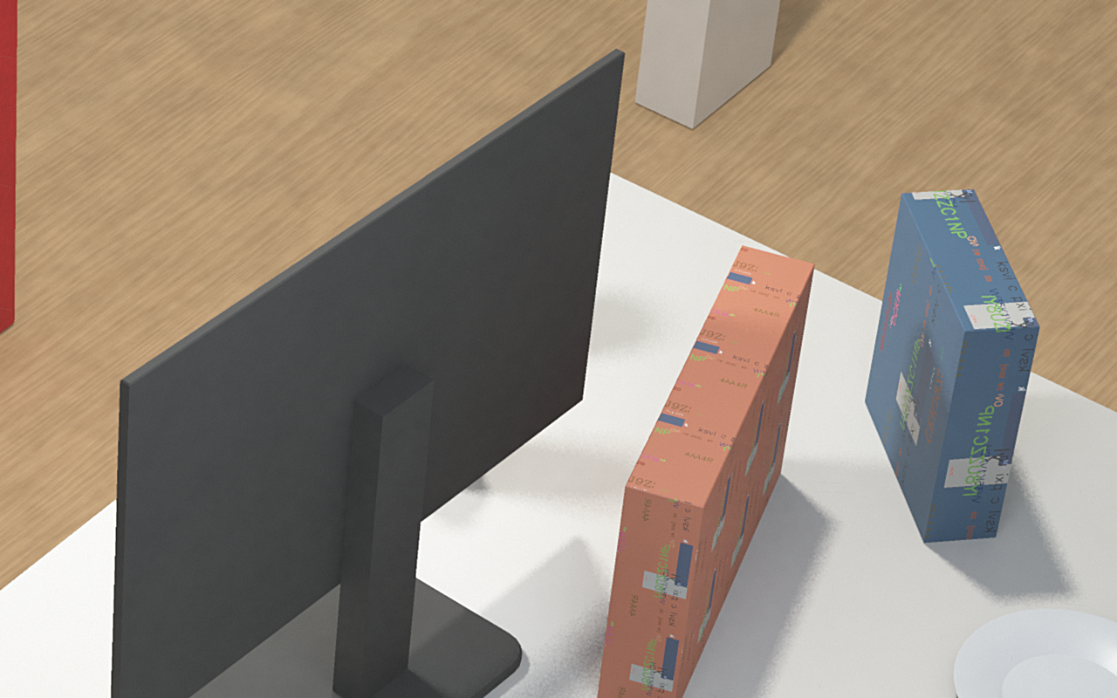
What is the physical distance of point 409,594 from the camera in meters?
2.90

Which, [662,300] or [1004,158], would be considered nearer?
[662,300]

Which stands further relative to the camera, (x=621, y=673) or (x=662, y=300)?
(x=662, y=300)

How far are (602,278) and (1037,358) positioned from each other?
1262mm

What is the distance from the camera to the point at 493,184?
9.147 ft

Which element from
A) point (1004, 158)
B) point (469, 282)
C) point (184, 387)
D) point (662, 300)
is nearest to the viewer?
point (184, 387)

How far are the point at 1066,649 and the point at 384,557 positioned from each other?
21.36 inches

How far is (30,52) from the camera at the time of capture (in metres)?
4.80

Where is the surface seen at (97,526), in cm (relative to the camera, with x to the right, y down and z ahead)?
(-34.6, 13.3, 306.1)

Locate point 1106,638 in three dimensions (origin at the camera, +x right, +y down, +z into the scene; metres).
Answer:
(0.408, 0.216, 3.047)

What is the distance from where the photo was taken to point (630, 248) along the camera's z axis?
339.1 cm

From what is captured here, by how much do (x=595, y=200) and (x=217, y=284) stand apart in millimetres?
1613

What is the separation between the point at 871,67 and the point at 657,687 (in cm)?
210.2

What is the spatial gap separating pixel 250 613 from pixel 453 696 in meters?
0.22

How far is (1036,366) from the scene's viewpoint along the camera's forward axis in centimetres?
450.2

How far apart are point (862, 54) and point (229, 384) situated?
7.978 feet

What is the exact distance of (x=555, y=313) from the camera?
2952mm

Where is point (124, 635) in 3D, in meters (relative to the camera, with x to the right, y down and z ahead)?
(-0.282, 0.186, 2.657)

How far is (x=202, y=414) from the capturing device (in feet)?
8.56

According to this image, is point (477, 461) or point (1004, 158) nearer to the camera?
point (477, 461)

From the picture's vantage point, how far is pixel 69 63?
188.47 inches

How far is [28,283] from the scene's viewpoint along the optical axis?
14.617 ft

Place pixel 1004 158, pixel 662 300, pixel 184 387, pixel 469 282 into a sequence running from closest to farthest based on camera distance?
1. pixel 184 387
2. pixel 469 282
3. pixel 662 300
4. pixel 1004 158
